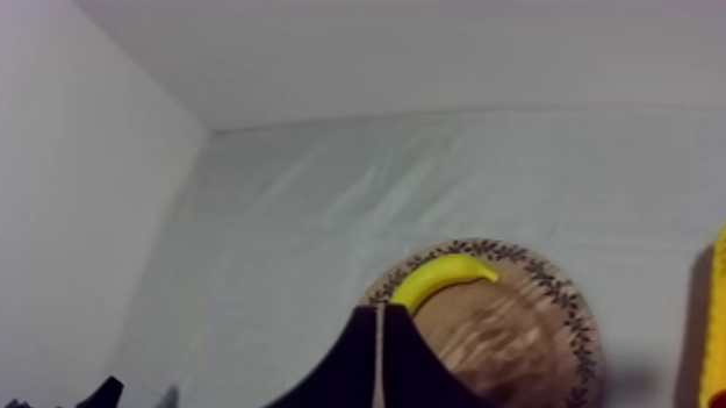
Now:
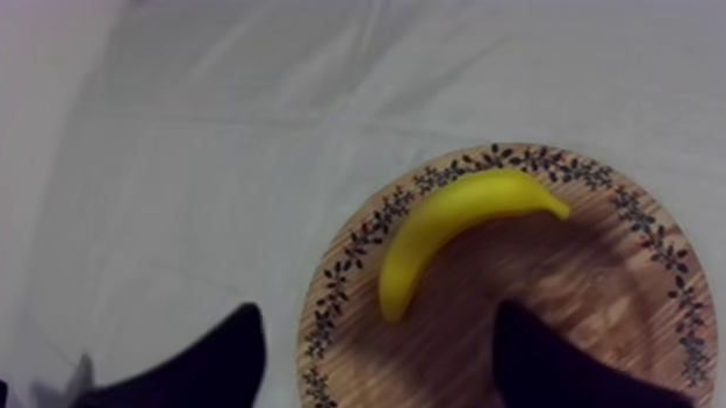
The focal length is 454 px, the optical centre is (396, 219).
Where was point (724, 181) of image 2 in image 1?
[610, 249]
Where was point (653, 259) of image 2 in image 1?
[553, 302]
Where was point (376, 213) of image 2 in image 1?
[384, 284]
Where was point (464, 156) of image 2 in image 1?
[437, 248]
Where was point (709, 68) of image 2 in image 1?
[606, 173]
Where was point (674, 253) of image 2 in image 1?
[567, 297]
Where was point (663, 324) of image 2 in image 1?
[562, 342]
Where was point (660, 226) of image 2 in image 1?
[558, 281]
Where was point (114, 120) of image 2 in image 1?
[204, 223]
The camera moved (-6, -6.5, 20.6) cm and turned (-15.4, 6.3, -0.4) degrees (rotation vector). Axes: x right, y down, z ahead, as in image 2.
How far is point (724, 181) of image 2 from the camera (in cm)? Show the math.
Match in image 1: (610, 249)
Lens distortion: too large to triangulate
Estimated depth ≈ 27.6 cm
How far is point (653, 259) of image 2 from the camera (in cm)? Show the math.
Match in image 1: (553, 302)
Lens distortion: too large to triangulate
Estimated depth ≈ 27.4 cm
